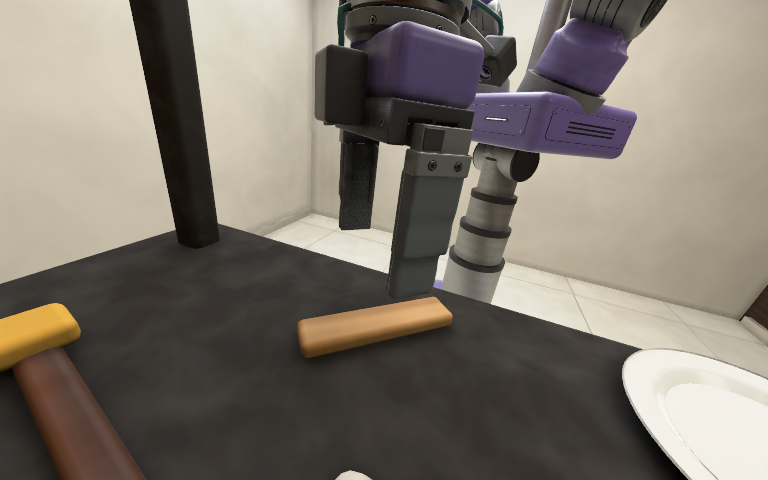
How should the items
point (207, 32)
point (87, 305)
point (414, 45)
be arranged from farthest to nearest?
point (207, 32) > point (87, 305) > point (414, 45)

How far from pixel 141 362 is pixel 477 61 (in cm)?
26.5

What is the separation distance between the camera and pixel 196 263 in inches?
11.52

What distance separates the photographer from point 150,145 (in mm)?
1278

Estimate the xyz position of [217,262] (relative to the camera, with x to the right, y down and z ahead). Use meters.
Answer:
(-0.180, 0.024, 0.299)

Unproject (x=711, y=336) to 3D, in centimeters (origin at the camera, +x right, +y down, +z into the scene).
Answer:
(186.5, 55.0, 158.0)

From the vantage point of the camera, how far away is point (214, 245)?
33.2cm

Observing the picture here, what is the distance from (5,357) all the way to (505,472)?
279 mm

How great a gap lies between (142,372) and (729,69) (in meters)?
2.489

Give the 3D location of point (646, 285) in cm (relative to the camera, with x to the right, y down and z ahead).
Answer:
(178.6, 31.0, 188.7)

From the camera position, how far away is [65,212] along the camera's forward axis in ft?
3.502

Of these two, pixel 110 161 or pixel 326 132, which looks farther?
pixel 326 132

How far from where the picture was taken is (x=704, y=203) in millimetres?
1638

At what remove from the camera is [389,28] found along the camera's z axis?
12.2 cm

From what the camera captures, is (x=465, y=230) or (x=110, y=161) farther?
(x=110, y=161)

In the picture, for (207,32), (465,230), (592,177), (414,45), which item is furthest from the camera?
(592,177)

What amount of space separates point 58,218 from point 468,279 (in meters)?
1.513

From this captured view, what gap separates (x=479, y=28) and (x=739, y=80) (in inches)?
70.04

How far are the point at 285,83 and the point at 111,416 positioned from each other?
2241 millimetres

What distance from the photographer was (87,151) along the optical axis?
1084 millimetres

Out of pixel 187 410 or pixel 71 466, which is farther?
pixel 187 410

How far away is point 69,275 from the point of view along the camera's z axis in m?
0.251

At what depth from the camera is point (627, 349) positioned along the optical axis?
9.75 inches
